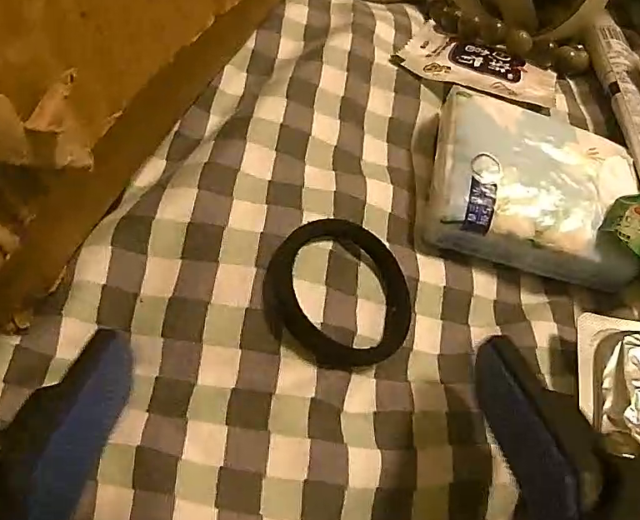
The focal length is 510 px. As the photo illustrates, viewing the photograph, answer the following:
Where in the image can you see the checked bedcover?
(287, 507)

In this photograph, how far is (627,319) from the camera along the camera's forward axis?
143mm

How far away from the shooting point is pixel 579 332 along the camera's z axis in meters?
0.14

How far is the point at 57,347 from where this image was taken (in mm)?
125

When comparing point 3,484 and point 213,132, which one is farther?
point 213,132

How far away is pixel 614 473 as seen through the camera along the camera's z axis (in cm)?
7.1

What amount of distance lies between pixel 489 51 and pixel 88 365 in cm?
20.3

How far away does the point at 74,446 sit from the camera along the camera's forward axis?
0.272 ft

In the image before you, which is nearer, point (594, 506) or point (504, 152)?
point (594, 506)

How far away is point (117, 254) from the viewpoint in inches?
5.51

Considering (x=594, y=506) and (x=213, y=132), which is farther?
(x=213, y=132)

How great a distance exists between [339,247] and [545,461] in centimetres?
9.3

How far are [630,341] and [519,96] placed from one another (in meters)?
0.11

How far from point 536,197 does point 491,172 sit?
0.058ft

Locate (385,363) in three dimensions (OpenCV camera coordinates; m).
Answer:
(0.019, 0.031, 0.148)

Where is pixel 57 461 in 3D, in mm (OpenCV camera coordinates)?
(-45, 36, 76)

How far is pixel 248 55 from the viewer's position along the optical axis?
18.4 centimetres

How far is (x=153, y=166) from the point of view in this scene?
0.520 ft
